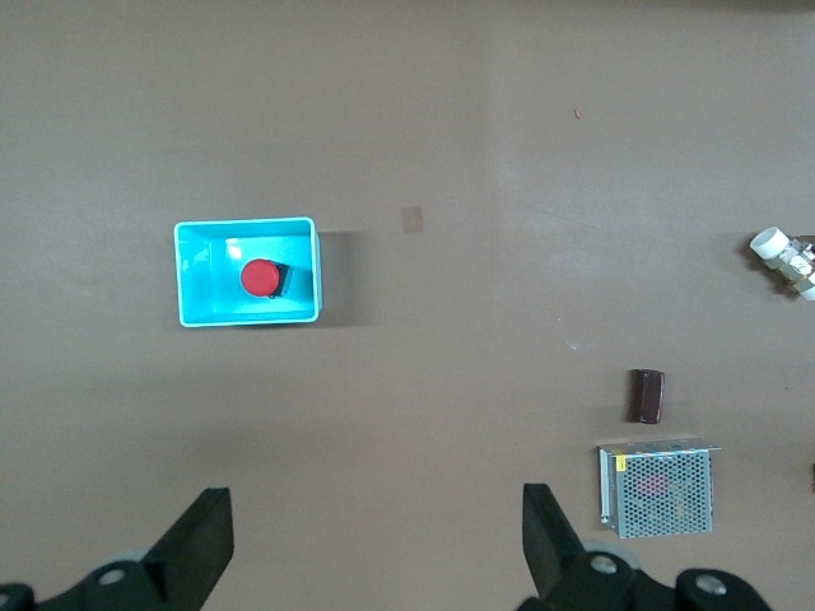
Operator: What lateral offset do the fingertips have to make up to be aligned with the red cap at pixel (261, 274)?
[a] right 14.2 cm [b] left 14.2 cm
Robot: b
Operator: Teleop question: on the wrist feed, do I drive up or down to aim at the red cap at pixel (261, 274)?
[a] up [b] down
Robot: a
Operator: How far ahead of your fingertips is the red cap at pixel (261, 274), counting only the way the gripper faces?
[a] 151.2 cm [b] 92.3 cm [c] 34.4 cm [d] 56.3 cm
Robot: c
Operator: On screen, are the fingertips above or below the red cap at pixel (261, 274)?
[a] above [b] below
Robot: b
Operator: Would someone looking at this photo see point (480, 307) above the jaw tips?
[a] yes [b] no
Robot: a
